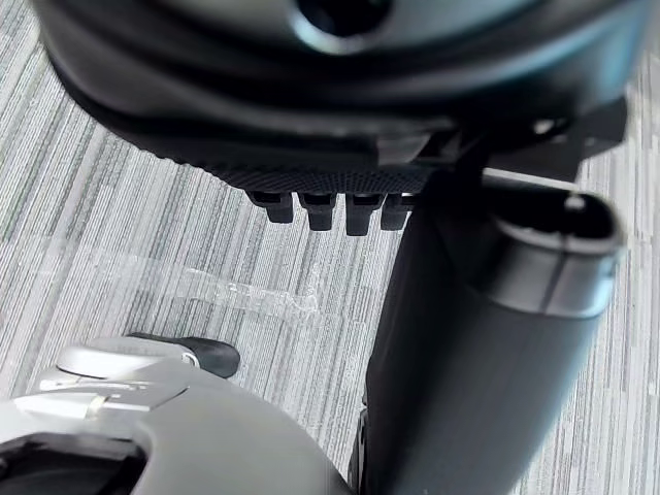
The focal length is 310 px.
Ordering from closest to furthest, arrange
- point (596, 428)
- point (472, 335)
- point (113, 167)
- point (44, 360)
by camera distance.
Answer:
point (472, 335)
point (44, 360)
point (113, 167)
point (596, 428)

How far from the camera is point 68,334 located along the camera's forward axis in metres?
0.500

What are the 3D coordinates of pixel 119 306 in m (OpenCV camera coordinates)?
(-0.380, 0.074, 0.520)

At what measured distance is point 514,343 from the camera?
39 millimetres

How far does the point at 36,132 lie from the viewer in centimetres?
51.1

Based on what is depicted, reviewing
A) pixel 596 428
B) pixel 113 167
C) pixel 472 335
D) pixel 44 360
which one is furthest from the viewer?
pixel 596 428

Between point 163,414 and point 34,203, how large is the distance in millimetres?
608

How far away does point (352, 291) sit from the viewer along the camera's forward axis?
657mm

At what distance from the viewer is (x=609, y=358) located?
0.914 metres

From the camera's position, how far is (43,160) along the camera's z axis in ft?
1.663

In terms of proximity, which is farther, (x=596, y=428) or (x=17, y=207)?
(x=596, y=428)

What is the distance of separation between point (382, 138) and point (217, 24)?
1.04 inches

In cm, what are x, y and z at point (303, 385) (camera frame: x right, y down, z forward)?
(-7.9, 24.1, 60.6)

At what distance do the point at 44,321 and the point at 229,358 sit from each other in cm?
29.5

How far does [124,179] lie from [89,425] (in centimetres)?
57.5

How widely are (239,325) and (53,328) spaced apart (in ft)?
0.948

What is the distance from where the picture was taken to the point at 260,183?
0.257 feet

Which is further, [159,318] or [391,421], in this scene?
[159,318]

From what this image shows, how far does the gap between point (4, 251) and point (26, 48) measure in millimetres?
369

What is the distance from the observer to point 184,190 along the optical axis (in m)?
0.569

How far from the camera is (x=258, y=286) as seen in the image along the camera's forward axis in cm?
59.3

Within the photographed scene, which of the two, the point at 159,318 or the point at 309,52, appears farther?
the point at 159,318

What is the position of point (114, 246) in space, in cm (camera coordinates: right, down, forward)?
(-39.1, -2.8, 52.6)
